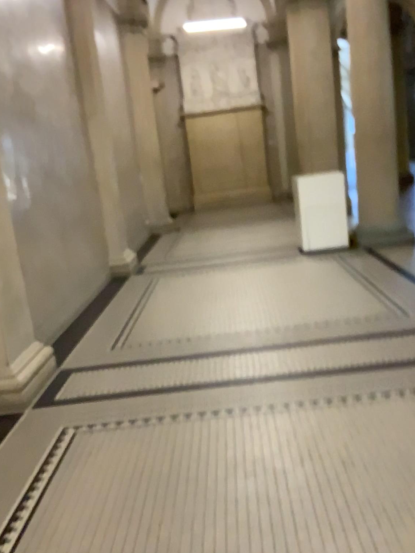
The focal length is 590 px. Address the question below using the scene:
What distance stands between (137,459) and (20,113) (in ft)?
10.6

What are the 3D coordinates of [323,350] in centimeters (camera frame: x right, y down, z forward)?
(82, 52, 418)

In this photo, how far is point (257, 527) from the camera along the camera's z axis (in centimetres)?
228

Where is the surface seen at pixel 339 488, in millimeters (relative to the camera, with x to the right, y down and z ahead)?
(552, 890, 2457)

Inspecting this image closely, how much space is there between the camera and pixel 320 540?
2.15 m

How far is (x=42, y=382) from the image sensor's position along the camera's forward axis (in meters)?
4.19

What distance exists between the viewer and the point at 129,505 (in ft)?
8.34

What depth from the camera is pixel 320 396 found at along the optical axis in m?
3.39

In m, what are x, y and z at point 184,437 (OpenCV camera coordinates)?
(-0.12, 0.85, 3.11)

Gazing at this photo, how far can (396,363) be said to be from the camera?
3.75 m

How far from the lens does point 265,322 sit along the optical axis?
493cm

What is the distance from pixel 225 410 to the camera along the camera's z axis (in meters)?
3.38

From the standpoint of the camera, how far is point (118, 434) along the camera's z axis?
3235 mm
